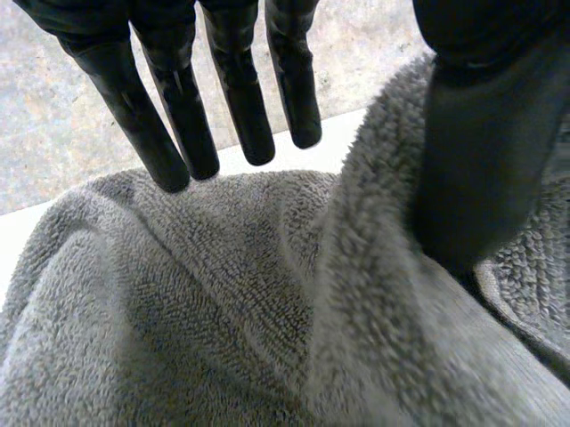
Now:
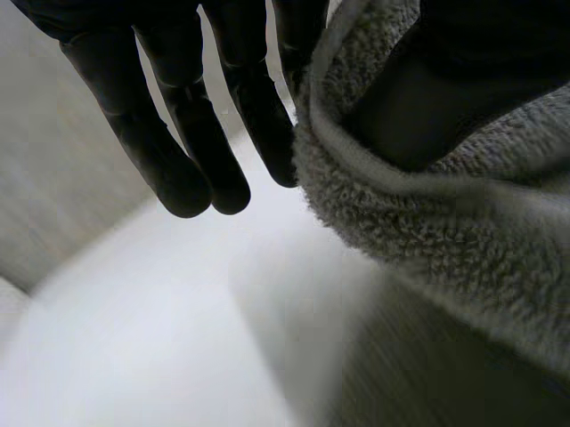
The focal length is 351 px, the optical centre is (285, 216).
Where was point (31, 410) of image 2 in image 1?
out of view
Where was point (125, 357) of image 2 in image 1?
out of view
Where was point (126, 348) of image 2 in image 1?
out of view
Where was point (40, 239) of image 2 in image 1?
out of view
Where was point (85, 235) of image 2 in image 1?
[2, 203]
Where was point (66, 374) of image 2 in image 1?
out of view
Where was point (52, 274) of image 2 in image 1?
out of view
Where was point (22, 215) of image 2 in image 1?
out of view
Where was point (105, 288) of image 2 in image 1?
out of view
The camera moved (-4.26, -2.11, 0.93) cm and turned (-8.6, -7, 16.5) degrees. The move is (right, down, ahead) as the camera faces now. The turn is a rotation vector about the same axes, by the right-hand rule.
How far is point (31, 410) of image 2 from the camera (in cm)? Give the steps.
In image 1: out of view, so can't triangulate
Depth ≈ 33.6 cm
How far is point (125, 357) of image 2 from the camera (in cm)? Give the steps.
In image 1: out of view, so can't triangulate
Depth ≈ 31.9 cm
